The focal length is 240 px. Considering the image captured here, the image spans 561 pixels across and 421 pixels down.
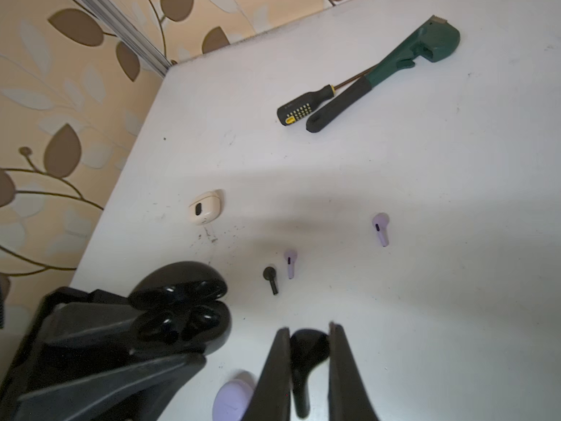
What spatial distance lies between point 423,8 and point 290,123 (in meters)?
0.262

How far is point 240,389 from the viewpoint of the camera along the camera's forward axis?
0.265m

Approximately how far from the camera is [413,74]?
12.18 inches

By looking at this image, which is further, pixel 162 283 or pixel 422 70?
pixel 422 70

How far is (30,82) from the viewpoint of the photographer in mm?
535

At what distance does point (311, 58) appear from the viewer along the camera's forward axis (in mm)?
426

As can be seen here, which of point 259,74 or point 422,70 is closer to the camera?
point 422,70

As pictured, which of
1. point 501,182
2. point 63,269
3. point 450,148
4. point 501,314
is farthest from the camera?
point 63,269

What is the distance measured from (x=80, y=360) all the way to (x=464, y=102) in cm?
40.3

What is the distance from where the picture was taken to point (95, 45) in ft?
2.032

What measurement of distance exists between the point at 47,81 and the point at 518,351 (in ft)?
2.763

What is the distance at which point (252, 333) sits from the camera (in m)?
0.300

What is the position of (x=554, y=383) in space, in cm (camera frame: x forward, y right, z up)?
(16.1, 20.2, -12.0)

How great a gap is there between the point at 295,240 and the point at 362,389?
251 millimetres

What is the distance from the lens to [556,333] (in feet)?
0.551

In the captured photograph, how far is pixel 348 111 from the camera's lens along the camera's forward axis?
34.2 cm

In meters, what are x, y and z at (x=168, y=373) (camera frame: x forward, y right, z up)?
(0.133, -0.055, -0.077)
